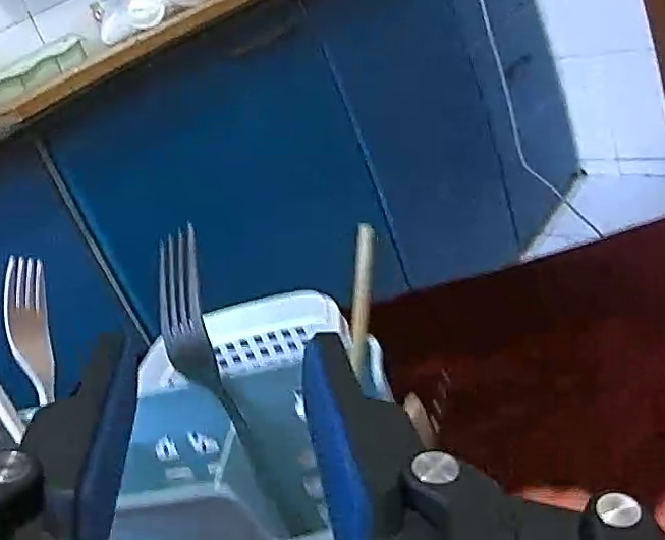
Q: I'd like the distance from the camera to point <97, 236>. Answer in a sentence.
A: I'd say 28.4 inches.
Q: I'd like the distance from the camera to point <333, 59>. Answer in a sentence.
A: I'd say 37.6 inches.
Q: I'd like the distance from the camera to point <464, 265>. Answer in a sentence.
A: I'd say 50.1 inches.
